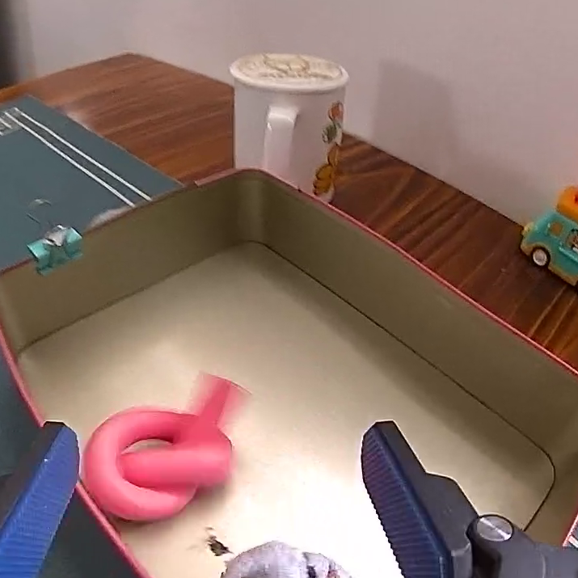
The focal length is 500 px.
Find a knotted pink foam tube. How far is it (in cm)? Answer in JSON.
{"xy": [160, 469], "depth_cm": 18.3}
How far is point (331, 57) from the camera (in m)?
0.45
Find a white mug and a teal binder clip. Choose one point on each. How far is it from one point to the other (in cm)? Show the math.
White mug: pixel (289, 121), depth: about 29.6 cm
Teal binder clip: pixel (55, 246), depth: about 23.3 cm
Offset across the image: about 15.1 cm
Depth offset = 29.6 - 23.3 = 6.3 cm
Straight-line distance = sqrt(offset across the image^2 + depth offset^2) = sqrt(15.1^2 + 6.3^2) = 16.4 cm
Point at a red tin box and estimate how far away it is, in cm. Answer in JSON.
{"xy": [528, 352], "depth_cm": 18.4}
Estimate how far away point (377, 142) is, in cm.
45.2
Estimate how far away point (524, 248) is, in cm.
32.2
